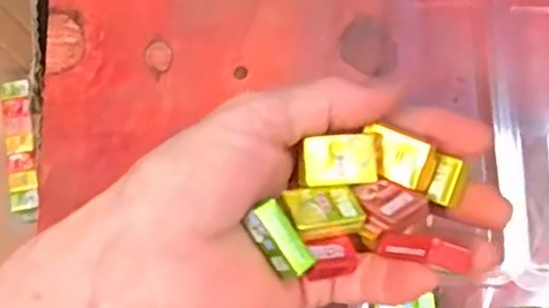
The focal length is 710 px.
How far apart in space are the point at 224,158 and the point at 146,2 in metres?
0.14

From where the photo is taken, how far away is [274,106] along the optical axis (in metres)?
0.22

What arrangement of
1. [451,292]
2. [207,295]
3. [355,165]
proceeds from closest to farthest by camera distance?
[207,295], [355,165], [451,292]

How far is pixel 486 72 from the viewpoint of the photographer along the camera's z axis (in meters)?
0.31

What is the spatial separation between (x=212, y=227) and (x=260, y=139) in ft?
0.10

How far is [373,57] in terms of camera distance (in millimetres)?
316

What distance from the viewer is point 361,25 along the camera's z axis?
0.32 metres

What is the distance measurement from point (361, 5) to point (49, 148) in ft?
0.50

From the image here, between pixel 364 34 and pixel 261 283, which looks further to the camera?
pixel 364 34

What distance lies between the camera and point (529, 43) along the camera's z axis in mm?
310

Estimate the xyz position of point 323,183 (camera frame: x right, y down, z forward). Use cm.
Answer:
(1.6, 1.0, 23.4)

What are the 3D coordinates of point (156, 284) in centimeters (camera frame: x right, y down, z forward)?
(-3.4, 3.8, 20.7)

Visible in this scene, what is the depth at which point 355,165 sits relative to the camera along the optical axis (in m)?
0.23

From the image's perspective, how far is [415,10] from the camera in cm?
31.4

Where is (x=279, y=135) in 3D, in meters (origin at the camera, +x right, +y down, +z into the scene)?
(0.002, -0.006, 0.222)

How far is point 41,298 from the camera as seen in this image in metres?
0.21

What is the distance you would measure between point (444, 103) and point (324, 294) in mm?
116

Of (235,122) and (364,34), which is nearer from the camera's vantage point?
(235,122)

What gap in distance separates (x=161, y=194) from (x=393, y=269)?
74 millimetres

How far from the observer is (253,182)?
218mm

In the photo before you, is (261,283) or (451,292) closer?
(261,283)

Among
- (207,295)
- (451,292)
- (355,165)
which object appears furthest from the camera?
(451,292)

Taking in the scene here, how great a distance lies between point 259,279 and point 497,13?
172 millimetres
